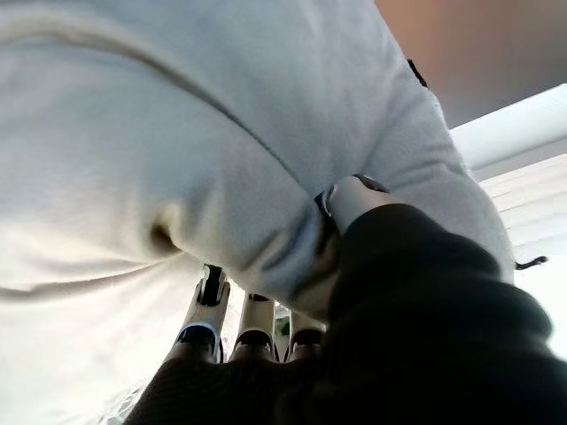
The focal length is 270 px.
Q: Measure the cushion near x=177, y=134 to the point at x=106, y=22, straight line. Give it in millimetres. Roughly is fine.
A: Approximately 37 millimeters
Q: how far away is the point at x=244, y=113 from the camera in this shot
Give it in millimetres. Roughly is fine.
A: Approximately 82 millimeters
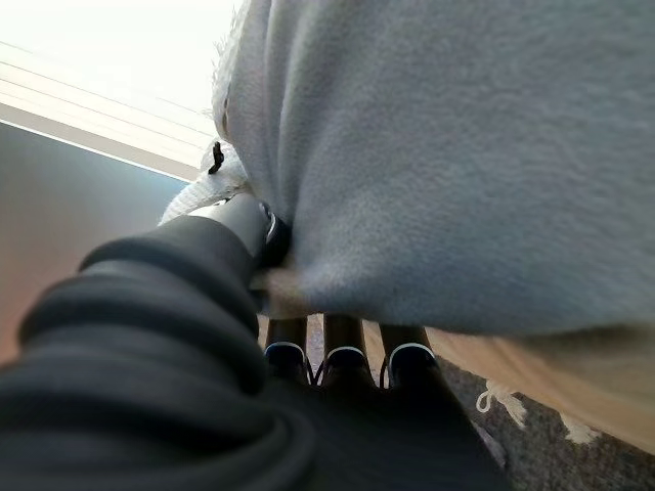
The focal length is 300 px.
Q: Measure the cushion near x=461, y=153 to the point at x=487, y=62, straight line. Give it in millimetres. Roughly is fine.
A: Approximately 15 millimeters
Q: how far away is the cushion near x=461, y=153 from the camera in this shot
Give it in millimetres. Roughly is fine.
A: Approximately 55 millimeters
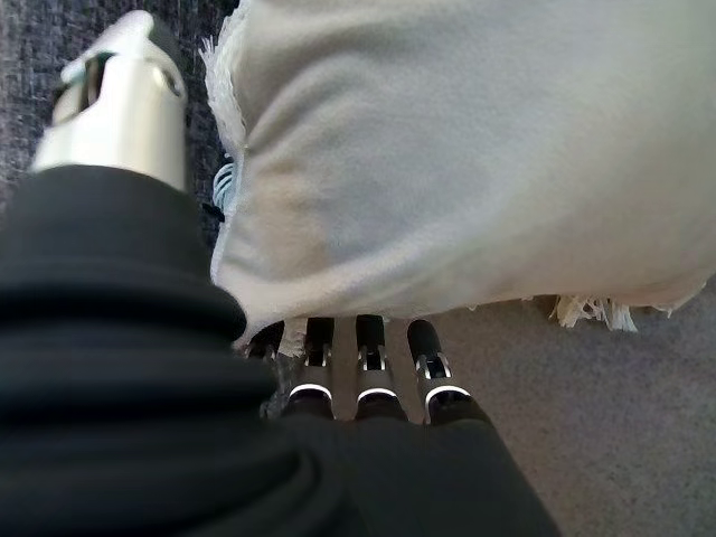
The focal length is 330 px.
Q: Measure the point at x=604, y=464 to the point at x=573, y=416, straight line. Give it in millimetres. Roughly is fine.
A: Approximately 54 millimeters
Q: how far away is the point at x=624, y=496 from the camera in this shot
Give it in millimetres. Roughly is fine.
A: Approximately 322 millimeters
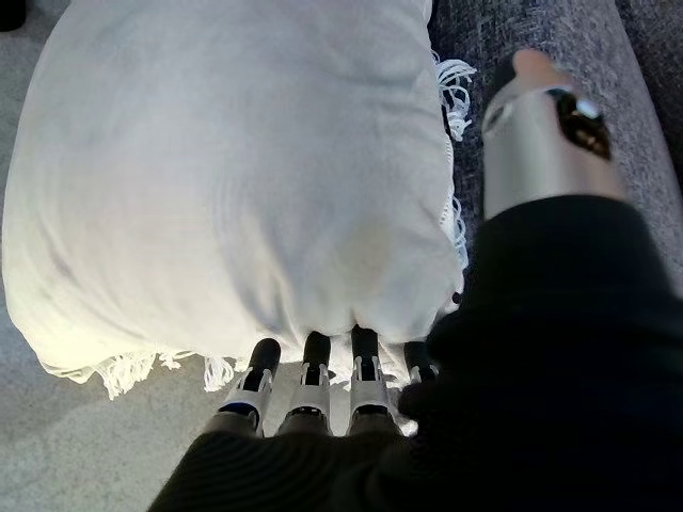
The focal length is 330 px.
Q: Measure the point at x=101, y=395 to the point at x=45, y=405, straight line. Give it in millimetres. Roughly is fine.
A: Approximately 41 millimeters
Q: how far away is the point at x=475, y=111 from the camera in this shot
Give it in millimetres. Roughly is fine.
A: Approximately 165 millimeters
